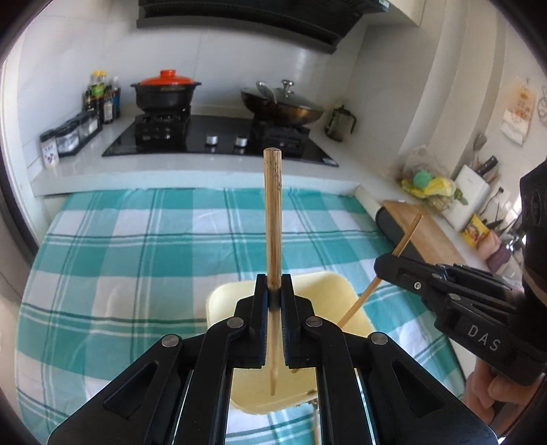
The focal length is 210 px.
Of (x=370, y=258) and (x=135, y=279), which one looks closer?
(x=135, y=279)

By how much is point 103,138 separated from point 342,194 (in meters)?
0.84

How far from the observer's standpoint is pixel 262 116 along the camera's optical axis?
0.65 m

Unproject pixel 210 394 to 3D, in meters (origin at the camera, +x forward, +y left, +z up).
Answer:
(0.041, 0.016, -0.044)

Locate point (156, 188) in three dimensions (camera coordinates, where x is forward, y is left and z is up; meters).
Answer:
(0.456, 0.281, 0.092)

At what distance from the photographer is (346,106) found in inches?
36.97

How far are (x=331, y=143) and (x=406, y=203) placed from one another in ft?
1.60

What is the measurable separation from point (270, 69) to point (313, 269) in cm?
90.7

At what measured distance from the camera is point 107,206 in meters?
0.37

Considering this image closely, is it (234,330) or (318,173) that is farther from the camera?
(318,173)

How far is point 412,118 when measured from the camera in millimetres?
594

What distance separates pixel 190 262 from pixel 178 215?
0.13 m

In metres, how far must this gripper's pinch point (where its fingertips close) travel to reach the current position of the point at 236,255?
0.26

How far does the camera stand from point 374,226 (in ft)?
1.86

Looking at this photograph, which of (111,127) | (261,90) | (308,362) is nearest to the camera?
(308,362)

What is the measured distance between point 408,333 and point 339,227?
308 mm

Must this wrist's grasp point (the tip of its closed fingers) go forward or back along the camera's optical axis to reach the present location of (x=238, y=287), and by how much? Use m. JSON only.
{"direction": "forward", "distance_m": 0.069}

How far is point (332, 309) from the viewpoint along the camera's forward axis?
0.23 meters

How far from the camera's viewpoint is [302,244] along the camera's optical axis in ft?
1.45

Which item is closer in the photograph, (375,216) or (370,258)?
(370,258)

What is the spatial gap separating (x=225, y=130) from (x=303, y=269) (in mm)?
567

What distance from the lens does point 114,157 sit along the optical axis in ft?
1.43

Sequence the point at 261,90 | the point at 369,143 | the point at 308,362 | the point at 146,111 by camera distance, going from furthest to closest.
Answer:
the point at 369,143
the point at 146,111
the point at 261,90
the point at 308,362

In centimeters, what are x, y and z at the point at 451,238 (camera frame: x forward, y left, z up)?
(56.0, -65.2, -4.2)

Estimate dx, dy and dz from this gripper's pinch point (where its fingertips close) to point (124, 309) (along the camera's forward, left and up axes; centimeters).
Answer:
(11.2, 22.2, -8.9)

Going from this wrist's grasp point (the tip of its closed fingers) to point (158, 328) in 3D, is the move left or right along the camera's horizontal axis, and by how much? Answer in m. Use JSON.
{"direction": "left", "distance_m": 0.160}

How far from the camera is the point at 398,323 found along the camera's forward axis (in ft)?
1.09
